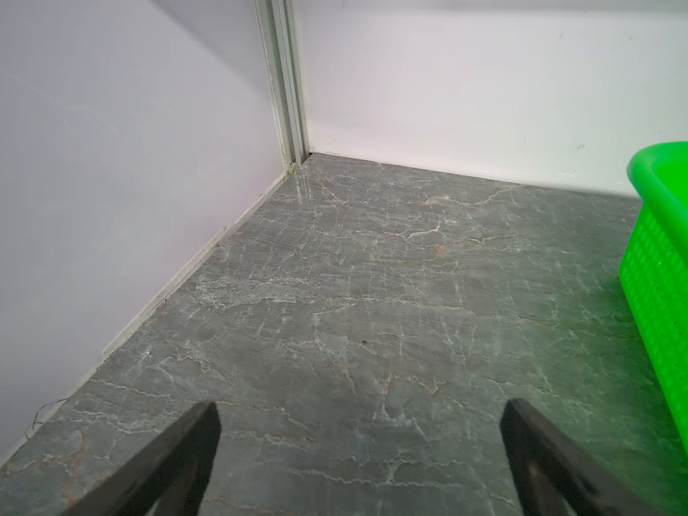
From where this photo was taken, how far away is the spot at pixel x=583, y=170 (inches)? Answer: 14.3 inches
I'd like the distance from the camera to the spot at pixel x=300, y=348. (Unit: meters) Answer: 0.227 meters
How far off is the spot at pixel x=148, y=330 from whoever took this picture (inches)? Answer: 9.8 inches
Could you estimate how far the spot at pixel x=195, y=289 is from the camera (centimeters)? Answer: 28.0 centimeters
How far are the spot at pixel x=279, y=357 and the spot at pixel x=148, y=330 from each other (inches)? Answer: 4.7 inches
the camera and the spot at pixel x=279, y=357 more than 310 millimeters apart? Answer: no
